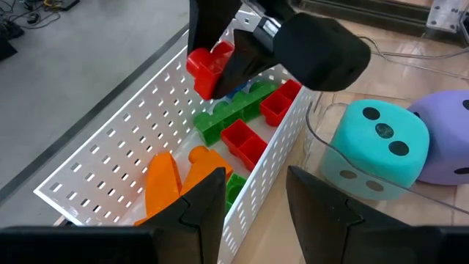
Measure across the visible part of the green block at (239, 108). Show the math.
Actual size ≈ 12.9 cm
Endpoints: (198, 133), (276, 86)
Apparent size = √((276 − 198)² + (133 − 86)²) = 91 px
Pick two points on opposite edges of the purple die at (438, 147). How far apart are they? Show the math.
Actual size ≈ 10.3 cm
Endpoints: (438, 92), (438, 183)
Apparent size = 183 − 92 = 91 px
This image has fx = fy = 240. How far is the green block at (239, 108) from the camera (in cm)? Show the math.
Depth = focal length × actual size / apparent size = 240 × 12.9 / 91 = 34.0 cm
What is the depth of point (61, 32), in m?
2.054
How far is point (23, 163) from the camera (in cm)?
135.9
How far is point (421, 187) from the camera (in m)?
0.282
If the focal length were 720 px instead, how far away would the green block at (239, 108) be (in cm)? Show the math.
Depth = focal length × actual size / apparent size = 720 × 12.9 / 91 = 102.1 cm
